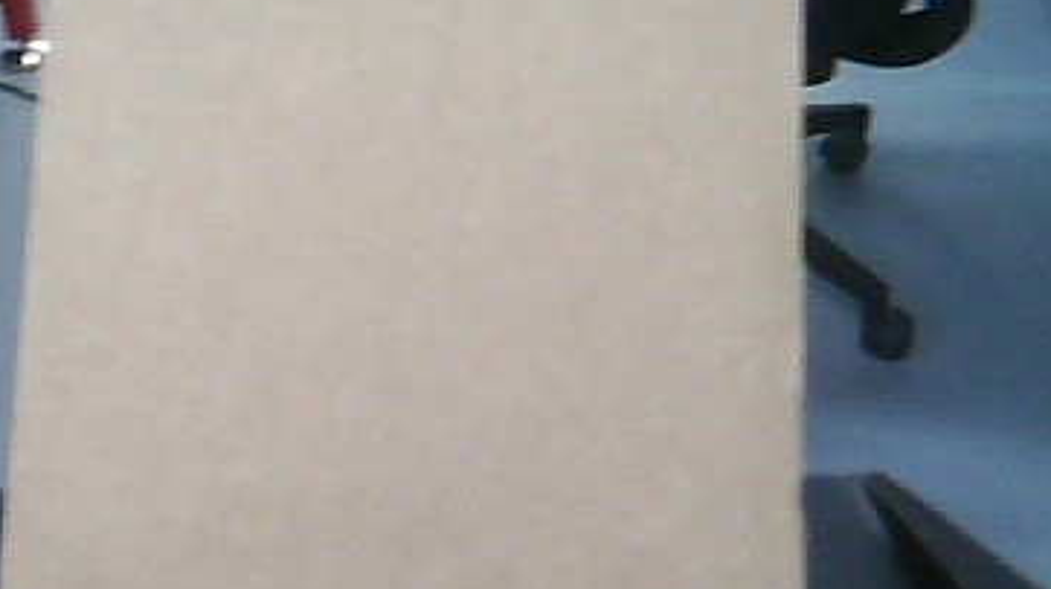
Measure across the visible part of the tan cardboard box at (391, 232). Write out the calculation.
Actual size ≈ 4.2 cm
Endpoints: (36, 232), (796, 232)
Size in the image = 796 - 36 = 760 px
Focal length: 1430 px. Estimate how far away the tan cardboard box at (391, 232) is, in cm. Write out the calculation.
Depth = focal length × actual size / size in the image = 1430 × 4.2 / 760 = 7.9 cm
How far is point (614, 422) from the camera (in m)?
0.079
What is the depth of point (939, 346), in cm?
162.6
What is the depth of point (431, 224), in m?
0.080
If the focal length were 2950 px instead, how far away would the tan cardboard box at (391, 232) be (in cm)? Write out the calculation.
Depth = focal length × actual size / size in the image = 2950 × 4.2 / 760 = 16.3 cm
